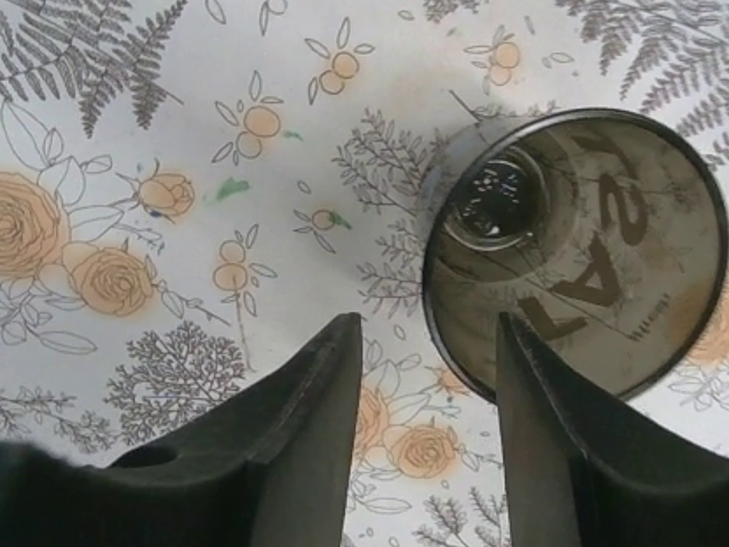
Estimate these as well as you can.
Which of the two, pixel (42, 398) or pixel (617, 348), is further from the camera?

It would be pixel (42, 398).

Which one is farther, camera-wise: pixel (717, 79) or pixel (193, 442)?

My answer is pixel (717, 79).

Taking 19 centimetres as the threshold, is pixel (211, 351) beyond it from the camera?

Yes.

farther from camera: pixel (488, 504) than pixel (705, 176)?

Yes.

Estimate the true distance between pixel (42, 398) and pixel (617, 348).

roughly 21.7 centimetres

